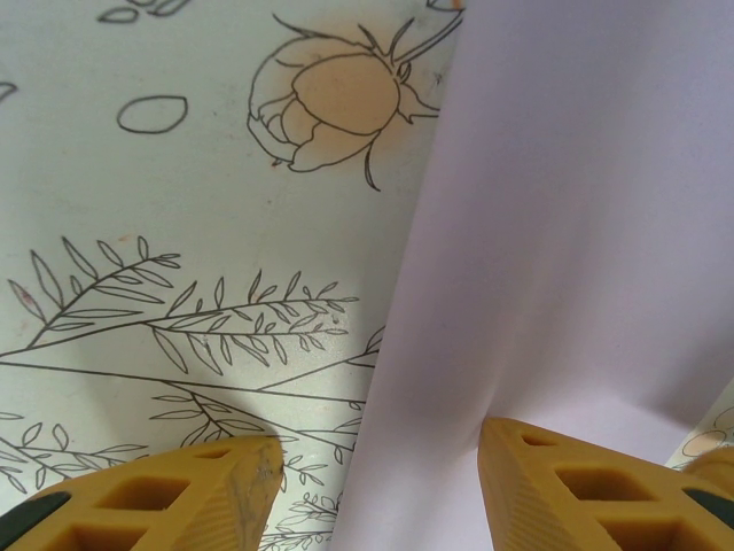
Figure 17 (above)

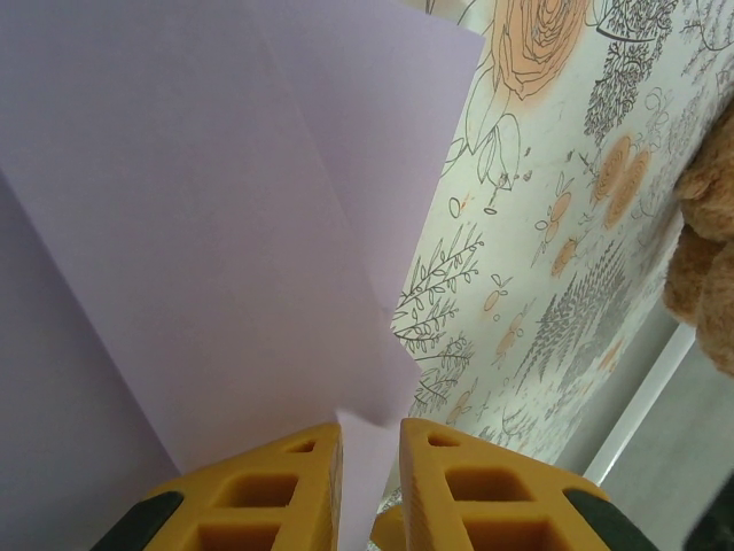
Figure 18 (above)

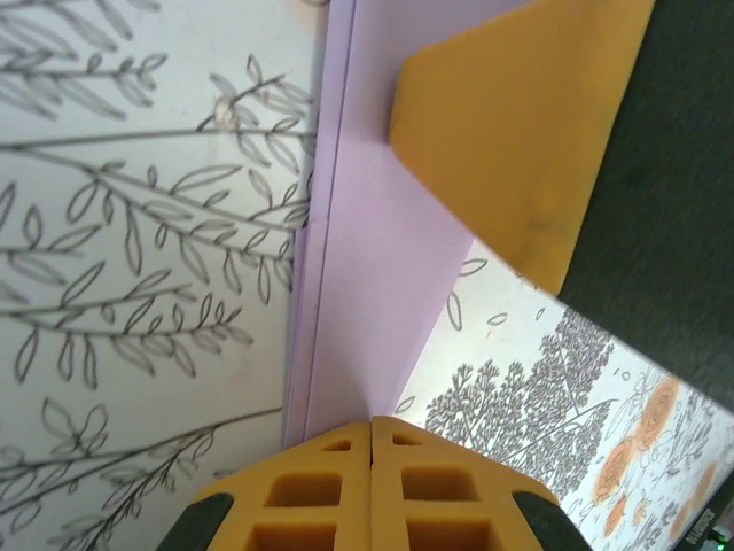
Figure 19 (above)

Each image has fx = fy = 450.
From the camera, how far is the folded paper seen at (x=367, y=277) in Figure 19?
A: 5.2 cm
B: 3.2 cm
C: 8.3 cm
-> C
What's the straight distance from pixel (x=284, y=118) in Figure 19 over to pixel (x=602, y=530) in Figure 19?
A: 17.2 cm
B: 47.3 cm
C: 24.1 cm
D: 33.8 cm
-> C
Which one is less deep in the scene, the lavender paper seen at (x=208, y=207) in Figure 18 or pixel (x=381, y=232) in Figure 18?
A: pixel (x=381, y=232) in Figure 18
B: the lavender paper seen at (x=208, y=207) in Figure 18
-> B
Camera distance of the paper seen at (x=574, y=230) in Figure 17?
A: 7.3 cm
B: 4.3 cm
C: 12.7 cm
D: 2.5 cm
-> A
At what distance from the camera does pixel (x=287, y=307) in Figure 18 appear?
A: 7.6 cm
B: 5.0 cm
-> A
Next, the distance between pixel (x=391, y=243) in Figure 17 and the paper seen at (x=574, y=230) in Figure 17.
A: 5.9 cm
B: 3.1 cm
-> B
